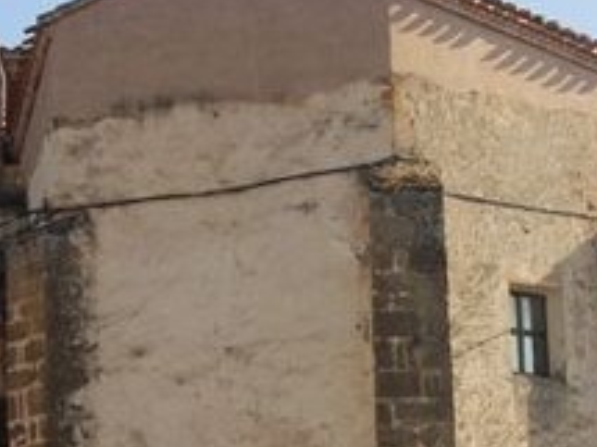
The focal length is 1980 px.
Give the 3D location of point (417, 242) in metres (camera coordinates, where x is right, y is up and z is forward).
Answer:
(1.25, -0.20, 20.67)

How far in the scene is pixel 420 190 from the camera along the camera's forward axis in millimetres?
20815

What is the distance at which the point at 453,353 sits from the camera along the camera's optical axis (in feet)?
68.3

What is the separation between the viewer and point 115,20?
22187mm

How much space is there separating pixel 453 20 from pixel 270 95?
221 cm

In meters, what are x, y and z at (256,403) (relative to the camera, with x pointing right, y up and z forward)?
(-0.44, -1.90, 20.87)

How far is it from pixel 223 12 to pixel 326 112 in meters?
1.67

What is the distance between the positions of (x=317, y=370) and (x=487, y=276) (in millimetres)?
2167

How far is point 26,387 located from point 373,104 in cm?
495

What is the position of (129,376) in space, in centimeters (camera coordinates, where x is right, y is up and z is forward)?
(-182, -164, 2138)

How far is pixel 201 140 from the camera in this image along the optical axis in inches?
851

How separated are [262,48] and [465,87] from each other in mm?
2270

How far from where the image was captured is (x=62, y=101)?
22388 mm

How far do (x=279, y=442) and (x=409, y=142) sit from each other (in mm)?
3463

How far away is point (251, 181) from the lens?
2136 centimetres

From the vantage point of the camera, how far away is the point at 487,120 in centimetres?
2187

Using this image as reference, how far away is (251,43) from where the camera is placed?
21.6 metres

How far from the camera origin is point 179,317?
21364mm
